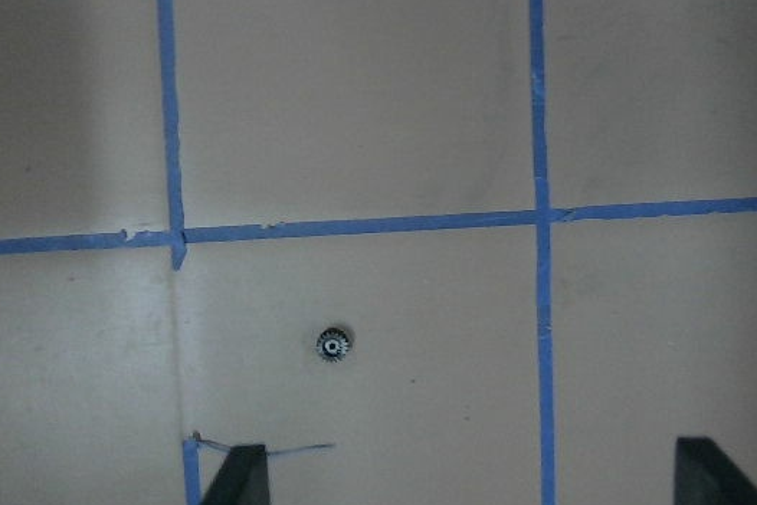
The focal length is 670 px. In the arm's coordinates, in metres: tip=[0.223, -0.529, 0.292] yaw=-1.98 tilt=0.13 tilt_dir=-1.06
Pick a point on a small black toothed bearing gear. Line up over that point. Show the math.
Small black toothed bearing gear: at (333, 344)
Where the gripper would land: (403, 294)
Offset right in the picture ≈ -0.049 m
Offset up in the picture ≈ -0.032 m
Picture right, in the arm's axes = (cos(yaw), sin(yaw)) = (cos(-1.98), sin(-1.98)) = (-0.398, -0.917)
Picture up, in the arm's axes = (-sin(yaw), cos(yaw)) = (0.917, -0.398)
Move = offset right × picture right + offset up × picture up = -0.049 × (-0.398, -0.917) + (-0.032) × (0.917, -0.398) = (-0.010, 0.058) m
New position = tip + move = (0.223, -0.529) + (-0.010, 0.058) = (0.213, -0.471) m
Length of the move = √((-0.010)² + 0.058²) = 0.059 m
Lined up already (within 0.02 m)? 0.059 ≥ 0.02, so no
